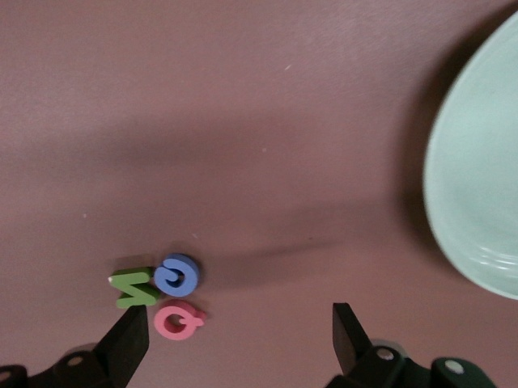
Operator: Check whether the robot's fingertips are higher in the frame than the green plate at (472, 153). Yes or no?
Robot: no
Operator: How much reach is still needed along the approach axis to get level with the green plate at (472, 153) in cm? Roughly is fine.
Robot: 4 centimetres
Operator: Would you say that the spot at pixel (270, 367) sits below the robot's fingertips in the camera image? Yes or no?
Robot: yes
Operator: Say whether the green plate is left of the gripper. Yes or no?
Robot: no
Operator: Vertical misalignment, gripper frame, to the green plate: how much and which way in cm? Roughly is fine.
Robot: 8 centimetres up
